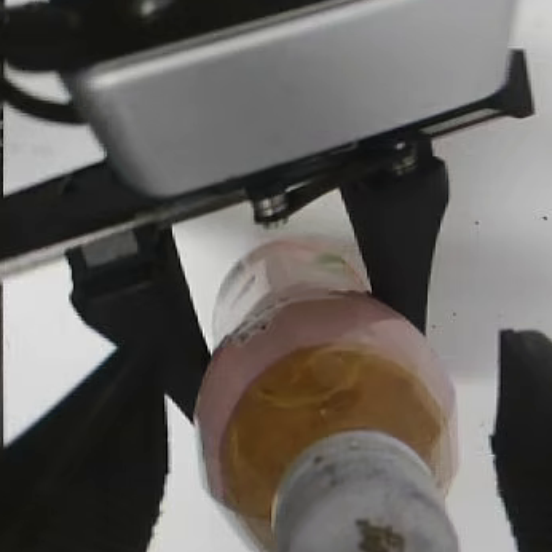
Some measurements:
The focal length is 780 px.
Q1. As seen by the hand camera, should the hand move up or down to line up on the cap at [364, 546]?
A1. down

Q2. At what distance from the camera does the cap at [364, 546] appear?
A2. 11.9 cm

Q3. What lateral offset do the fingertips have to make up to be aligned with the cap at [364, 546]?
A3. right by 0.4 cm

